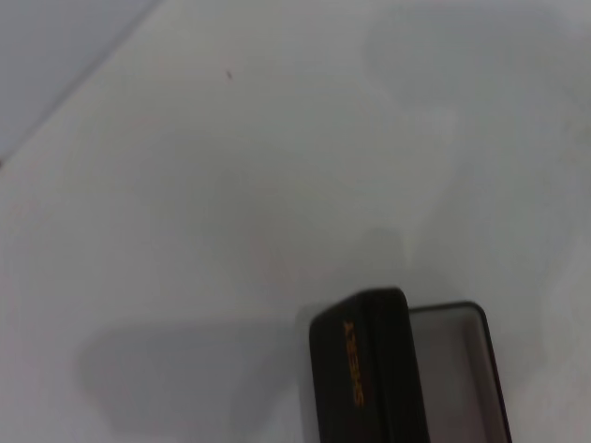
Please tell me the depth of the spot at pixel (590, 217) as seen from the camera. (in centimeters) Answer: Roughly 28.2 cm
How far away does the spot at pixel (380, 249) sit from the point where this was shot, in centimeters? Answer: Roughly 29.0 cm
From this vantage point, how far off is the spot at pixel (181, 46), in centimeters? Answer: Roughly 34.4 cm
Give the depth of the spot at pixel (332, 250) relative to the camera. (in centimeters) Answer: Roughly 29.3 cm
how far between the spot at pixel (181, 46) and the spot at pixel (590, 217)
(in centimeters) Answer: Roughly 24.4 cm
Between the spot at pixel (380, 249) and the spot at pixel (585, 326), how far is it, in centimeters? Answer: Roughly 9.9 cm
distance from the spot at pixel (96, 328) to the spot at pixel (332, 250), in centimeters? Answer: Roughly 12.9 cm
